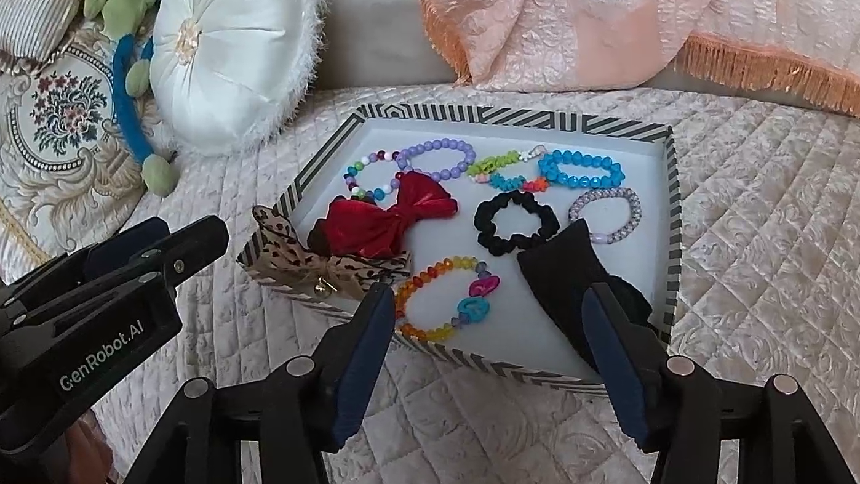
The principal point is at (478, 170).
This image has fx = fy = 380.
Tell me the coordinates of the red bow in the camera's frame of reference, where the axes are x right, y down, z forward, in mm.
-100, 27, 285

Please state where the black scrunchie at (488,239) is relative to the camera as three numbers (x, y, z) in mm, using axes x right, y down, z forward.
4, 34, 283

